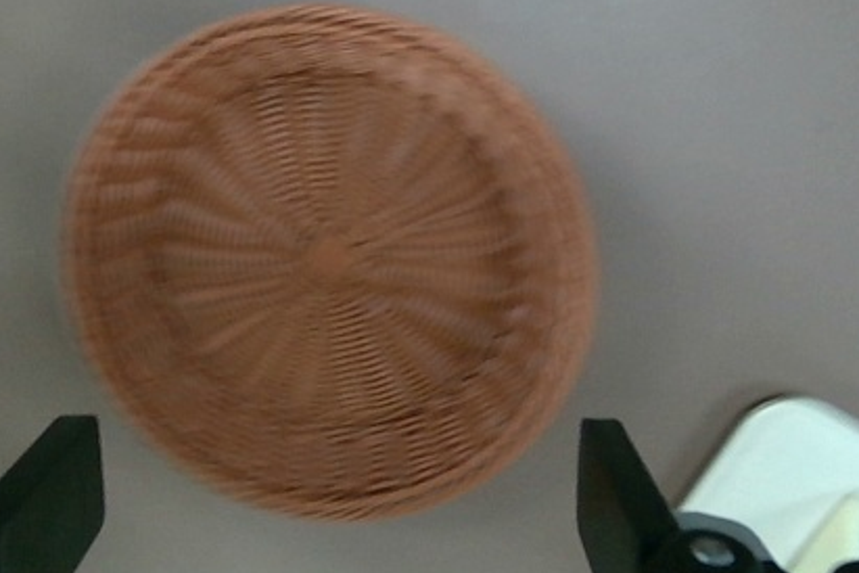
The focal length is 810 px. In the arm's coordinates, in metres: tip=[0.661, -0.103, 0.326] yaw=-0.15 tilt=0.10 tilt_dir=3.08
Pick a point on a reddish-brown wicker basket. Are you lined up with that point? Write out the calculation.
Reddish-brown wicker basket: at (333, 254)
Going straight down, the gripper lands at: (434, 167)
Offset right in the image ≈ -0.060 m
Offset up in the image ≈ -0.052 m
Image right, in the arm's axes = (cos(yaw), sin(yaw)) = (cos(-0.15), sin(-0.15)) = (0.989, -0.149)
Image up, in the arm's axes = (-sin(yaw), cos(yaw)) = (0.149, 0.989)
Move = offset right × image right + offset up × image up = -0.060 × (0.989, -0.149) + (-0.052) × (0.149, 0.989) = (-0.067, -0.042) m
Goal = tip + move = (0.661, -0.103) + (-0.067, -0.042) = (0.594, -0.145) m
Length of the move = √((-0.067)² + (-0.042)²) = 0.079 m
Lined up (within 0.02 m)? 0.079 ≥ 0.02, so no
